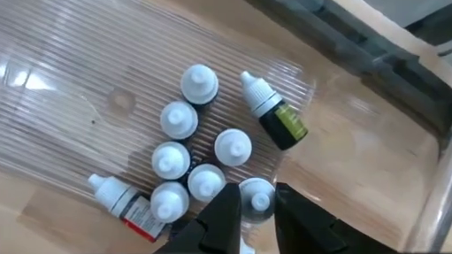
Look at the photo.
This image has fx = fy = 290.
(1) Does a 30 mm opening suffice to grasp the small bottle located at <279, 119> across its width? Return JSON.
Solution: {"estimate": true}
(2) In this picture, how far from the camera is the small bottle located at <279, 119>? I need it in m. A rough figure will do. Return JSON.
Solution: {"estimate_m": 0.15}
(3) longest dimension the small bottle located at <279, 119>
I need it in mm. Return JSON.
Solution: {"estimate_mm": 46}
